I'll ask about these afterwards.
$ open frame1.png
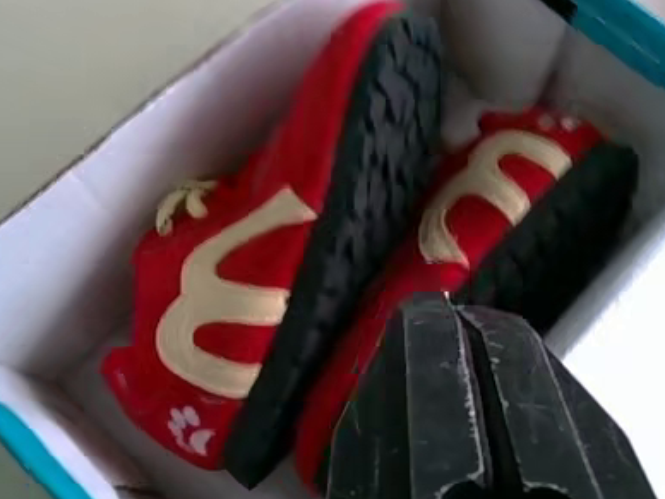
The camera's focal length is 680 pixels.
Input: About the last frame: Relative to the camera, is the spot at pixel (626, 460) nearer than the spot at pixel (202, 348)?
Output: Yes.
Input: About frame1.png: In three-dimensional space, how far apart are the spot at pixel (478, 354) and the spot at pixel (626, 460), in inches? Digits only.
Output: 0.8
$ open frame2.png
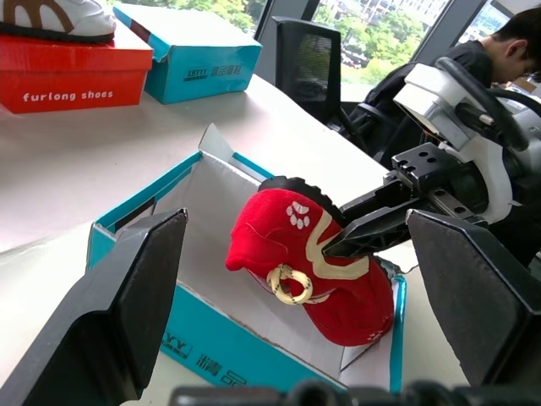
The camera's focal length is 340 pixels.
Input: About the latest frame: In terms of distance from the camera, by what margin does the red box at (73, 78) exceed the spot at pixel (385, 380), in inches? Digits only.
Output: 5.8
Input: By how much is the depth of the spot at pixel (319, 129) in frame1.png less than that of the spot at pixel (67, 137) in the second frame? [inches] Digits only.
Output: 6.1
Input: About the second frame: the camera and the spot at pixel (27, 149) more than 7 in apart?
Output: Yes.
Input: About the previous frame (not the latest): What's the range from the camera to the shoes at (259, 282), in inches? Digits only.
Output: 7.5
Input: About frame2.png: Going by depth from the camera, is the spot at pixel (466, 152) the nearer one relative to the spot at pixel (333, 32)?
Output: Yes.
